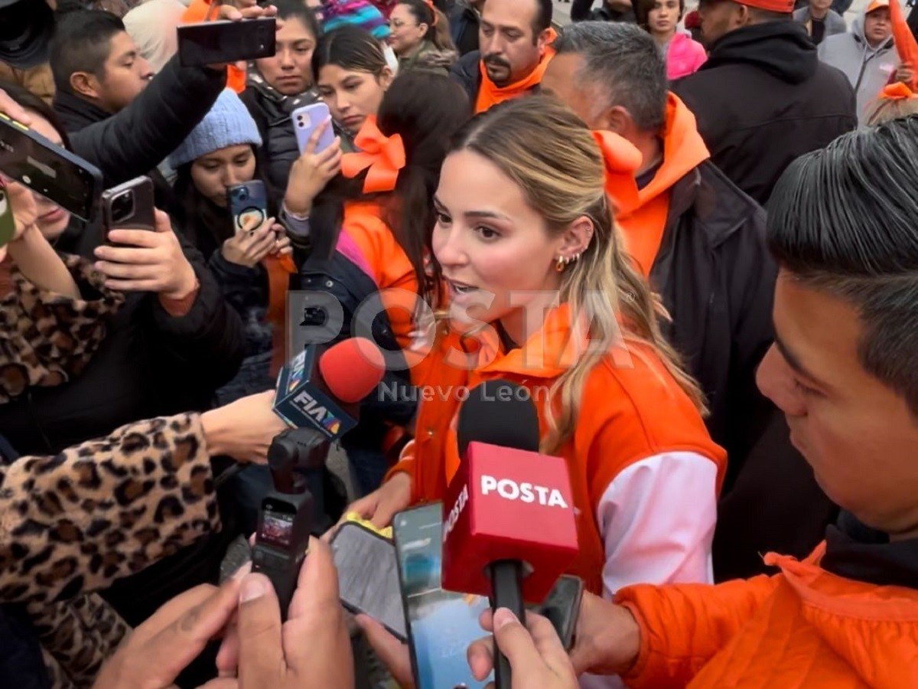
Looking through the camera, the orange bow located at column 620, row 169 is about 7.1 feet away.
